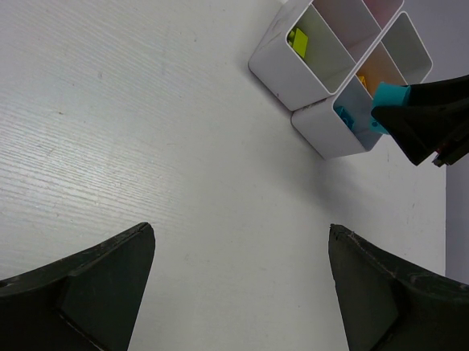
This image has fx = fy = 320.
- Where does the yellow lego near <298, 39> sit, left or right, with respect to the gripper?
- right
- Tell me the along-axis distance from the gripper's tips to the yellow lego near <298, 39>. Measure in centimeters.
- around 28.6 centimeters
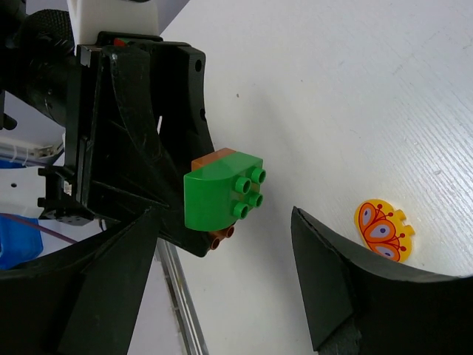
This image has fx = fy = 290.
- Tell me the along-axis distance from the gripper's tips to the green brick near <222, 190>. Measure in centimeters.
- around 0.8 centimeters
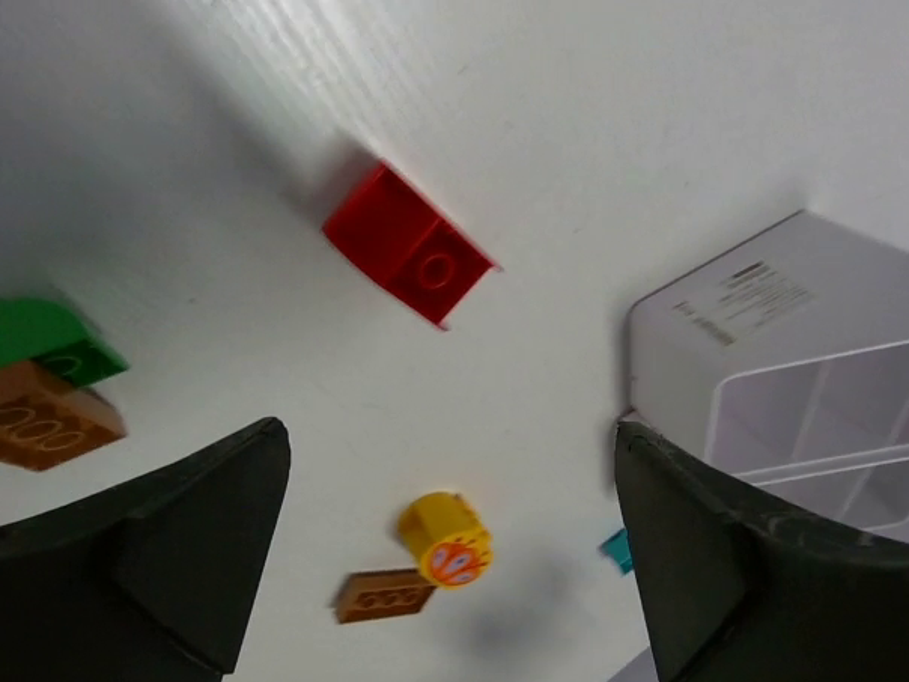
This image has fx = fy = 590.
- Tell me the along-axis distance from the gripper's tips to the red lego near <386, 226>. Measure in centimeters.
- around 7.6 centimeters
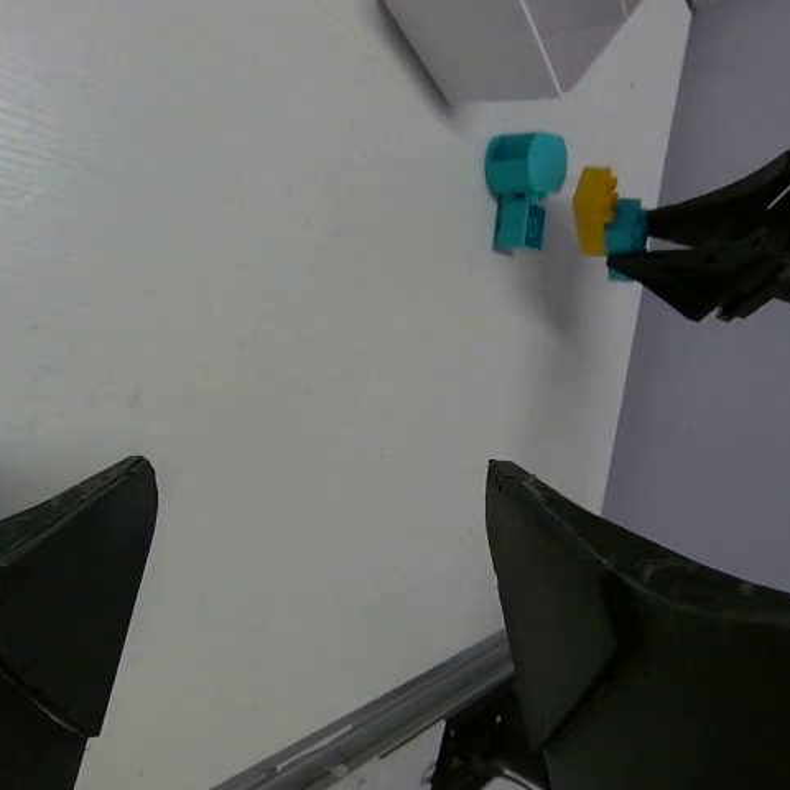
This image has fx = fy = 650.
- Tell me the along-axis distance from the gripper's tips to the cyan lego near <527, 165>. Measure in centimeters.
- around 29.6 centimeters
